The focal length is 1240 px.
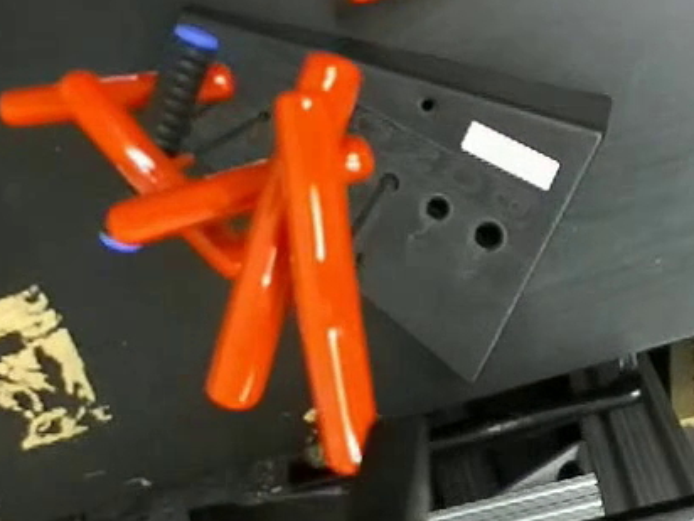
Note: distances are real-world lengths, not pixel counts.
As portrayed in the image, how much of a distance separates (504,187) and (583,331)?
9.6 centimetres

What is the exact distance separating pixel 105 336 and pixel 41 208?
2.66 inches

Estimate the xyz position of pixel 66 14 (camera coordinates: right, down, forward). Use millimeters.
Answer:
(-125, -112, 595)

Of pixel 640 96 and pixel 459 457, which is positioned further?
pixel 459 457

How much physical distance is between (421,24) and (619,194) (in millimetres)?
124

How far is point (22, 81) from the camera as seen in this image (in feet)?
1.978

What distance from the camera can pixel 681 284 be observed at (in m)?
0.596

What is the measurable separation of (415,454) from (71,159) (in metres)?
0.489

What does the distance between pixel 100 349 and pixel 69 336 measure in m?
0.016

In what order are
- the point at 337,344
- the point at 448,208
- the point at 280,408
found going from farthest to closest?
the point at 280,408, the point at 448,208, the point at 337,344

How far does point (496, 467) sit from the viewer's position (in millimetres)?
656

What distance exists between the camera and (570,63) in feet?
1.902

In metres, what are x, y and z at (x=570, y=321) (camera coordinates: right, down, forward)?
(0.111, 0.030, 0.604)

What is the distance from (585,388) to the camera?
27.12 inches

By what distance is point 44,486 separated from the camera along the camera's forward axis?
641 millimetres

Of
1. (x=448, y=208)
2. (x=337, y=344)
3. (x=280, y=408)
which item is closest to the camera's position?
(x=337, y=344)

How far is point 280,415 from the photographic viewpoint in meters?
0.624

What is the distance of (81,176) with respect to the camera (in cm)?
60.9

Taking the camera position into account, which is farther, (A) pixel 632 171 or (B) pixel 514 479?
(B) pixel 514 479

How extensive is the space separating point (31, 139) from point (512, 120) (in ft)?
0.744

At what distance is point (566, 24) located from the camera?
57.6cm

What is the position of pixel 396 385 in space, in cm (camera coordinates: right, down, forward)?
(2.5, 6.2, 61.6)

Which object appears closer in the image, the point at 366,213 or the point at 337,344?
the point at 337,344
